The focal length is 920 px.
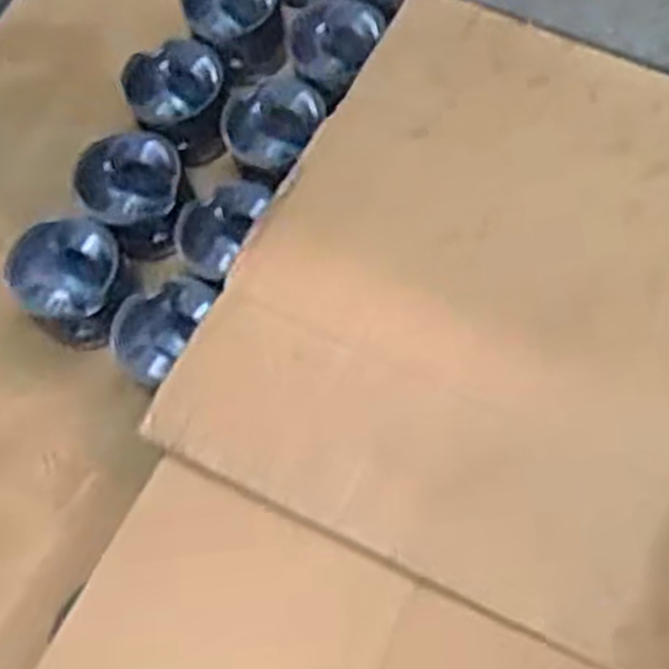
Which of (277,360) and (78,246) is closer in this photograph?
(277,360)

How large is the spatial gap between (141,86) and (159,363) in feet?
0.869

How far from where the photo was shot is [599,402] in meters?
0.646

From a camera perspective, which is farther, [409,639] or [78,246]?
[78,246]

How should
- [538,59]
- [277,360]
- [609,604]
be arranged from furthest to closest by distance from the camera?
[538,59] → [277,360] → [609,604]

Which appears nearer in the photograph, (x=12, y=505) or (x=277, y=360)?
(x=277, y=360)

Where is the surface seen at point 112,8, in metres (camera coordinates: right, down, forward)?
(-0.217, -0.321, 0.924)

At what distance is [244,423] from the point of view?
660 millimetres

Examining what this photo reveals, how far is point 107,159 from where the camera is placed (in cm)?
80.1

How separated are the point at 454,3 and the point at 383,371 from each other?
1.108 feet

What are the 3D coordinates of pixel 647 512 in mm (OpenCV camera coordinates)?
(214, 121, 616)

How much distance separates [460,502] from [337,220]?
0.238m

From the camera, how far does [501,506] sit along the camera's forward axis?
24.66 inches

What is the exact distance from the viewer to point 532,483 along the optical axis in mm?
630

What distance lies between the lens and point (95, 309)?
75.3 cm

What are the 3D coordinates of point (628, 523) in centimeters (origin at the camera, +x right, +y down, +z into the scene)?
(20.0, 12.8, 61.5)

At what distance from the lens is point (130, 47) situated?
0.910 meters

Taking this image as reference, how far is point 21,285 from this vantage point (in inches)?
29.67

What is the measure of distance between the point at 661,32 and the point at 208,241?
406 mm

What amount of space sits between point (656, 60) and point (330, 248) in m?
0.314

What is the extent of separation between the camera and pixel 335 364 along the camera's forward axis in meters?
0.676

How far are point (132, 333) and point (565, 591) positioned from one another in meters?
0.377

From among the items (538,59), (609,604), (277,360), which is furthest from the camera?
(538,59)
